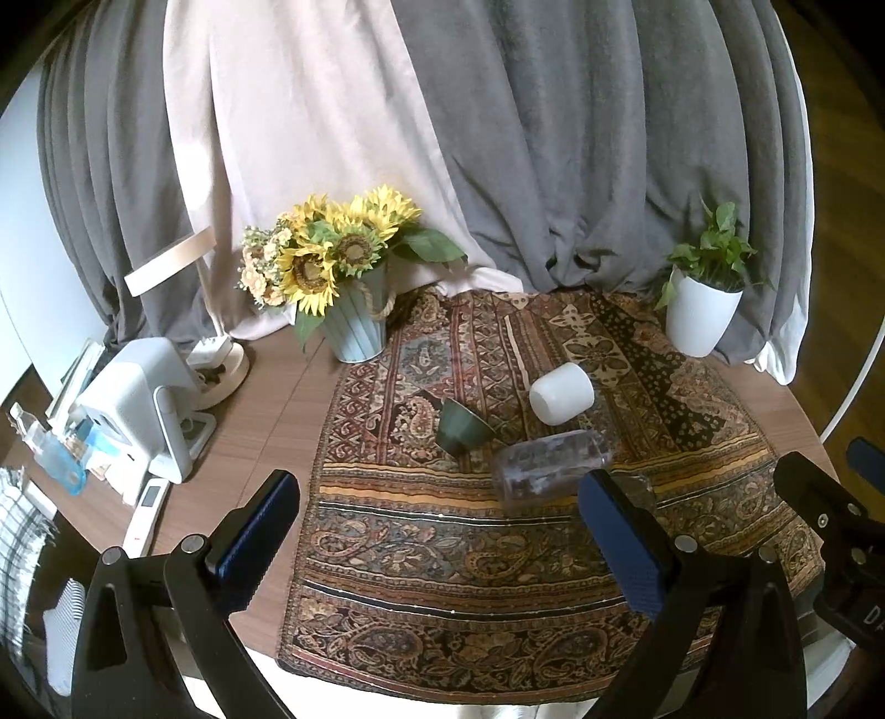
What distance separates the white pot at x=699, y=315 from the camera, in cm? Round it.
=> 43 centimeters
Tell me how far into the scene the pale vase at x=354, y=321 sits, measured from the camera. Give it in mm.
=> 505 millimeters
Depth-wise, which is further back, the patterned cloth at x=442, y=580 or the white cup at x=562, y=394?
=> The white cup
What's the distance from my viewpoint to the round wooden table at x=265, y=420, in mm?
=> 486 millimeters
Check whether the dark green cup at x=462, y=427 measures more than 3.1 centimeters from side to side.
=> Yes
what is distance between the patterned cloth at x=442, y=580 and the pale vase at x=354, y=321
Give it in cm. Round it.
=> 38 centimeters
